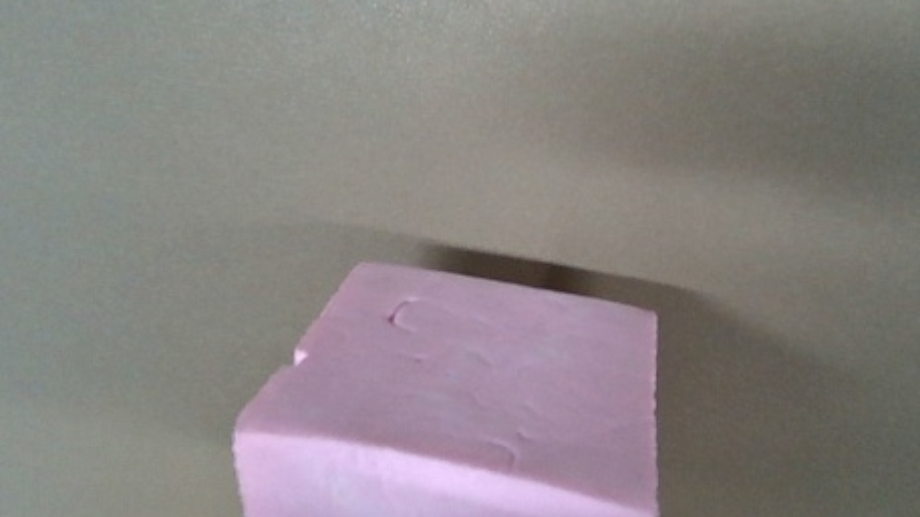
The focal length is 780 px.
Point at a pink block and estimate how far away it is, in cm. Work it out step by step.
Location: (449, 459)
Opposite edges: (242, 491), (655, 491)
Size in the image = 655 - 242 = 413 px
True size ≈ 6.1 cm
Distance from the camera = focal length × true size / size in the image = 780 × 6.1 / 413 = 11.5 cm
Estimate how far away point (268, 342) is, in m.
0.207
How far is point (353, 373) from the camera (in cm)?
12.6
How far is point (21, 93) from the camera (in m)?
0.199
